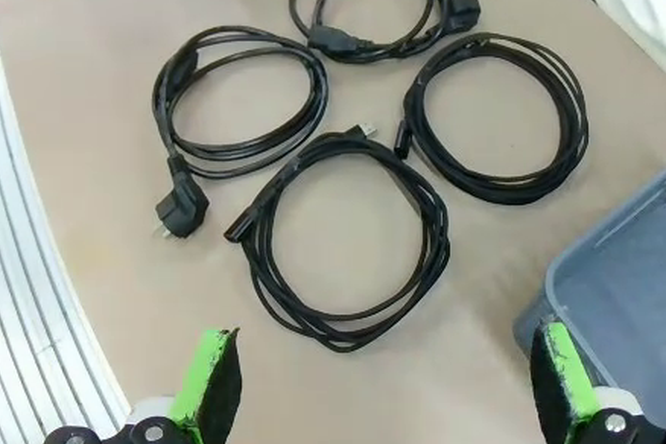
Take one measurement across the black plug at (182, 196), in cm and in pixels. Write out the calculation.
True size ≈ 3.4 cm
Opposite edges: (168, 193), (208, 204)
Apparent size = √((208 - 168)² + (204 - 193)²) = 41 px
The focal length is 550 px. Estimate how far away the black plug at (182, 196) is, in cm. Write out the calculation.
Distance = focal length · true size / apparent size = 550 · 3.4 / 41 = 45.6 cm
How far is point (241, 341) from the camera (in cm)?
40.7
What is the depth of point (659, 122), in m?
0.50
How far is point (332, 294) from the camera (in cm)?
42.4
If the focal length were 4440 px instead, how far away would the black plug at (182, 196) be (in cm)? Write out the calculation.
Distance = focal length · true size / apparent size = 4440 · 3.4 / 41 = 368.2 cm
